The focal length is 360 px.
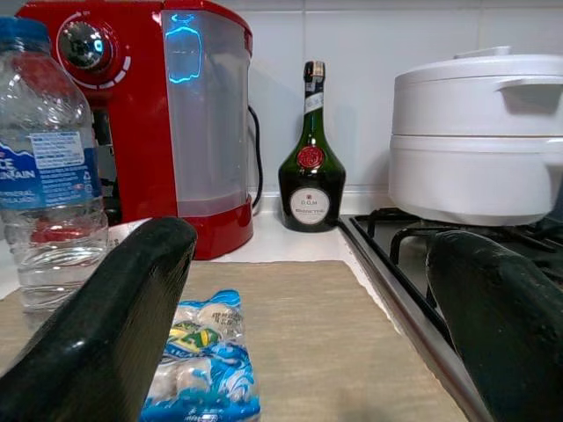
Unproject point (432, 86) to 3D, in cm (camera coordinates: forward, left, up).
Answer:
(38.1, -16.1, 12.9)

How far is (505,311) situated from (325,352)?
0.623 feet

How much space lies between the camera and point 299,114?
58.7 cm

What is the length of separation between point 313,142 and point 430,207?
18.7cm

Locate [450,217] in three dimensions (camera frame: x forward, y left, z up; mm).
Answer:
(389, -185, -12)

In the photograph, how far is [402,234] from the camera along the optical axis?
37.9 centimetres

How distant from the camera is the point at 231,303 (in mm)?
264

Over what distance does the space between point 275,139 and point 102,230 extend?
14.98 inches

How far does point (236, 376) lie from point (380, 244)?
0.29 m

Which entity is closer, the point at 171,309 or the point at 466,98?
the point at 171,309

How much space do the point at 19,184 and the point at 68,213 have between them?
0.03 metres

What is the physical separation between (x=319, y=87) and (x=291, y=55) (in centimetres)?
10.6

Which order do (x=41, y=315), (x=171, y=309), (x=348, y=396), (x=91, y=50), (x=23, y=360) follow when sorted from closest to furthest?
(x=23, y=360) → (x=171, y=309) → (x=348, y=396) → (x=41, y=315) → (x=91, y=50)

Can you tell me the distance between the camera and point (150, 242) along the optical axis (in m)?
0.08

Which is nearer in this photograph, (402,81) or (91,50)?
(91,50)

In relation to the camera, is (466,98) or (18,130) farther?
(466,98)

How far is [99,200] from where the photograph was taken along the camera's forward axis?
253 mm

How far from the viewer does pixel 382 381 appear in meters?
0.21

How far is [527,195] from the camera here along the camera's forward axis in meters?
0.37

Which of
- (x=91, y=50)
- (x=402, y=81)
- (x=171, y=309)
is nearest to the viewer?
(x=171, y=309)

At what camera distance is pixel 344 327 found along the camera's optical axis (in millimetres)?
273

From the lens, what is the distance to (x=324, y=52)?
56.7 centimetres

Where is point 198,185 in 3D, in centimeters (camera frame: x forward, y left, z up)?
(40.0, 9.4, 2.5)
